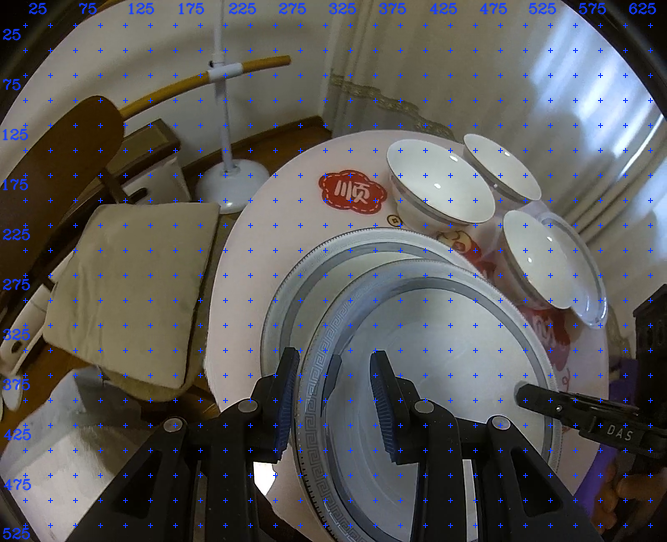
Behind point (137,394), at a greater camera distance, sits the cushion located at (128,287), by 6.1 cm.
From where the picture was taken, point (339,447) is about 11.4 cm away.
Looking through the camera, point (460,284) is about 17.3 cm away.
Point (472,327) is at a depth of 17.6 cm.
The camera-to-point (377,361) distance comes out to 11.3 cm.
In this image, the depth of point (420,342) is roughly 16.6 cm.
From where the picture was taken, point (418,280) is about 16.4 cm away.
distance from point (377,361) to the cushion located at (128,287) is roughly 60.8 cm
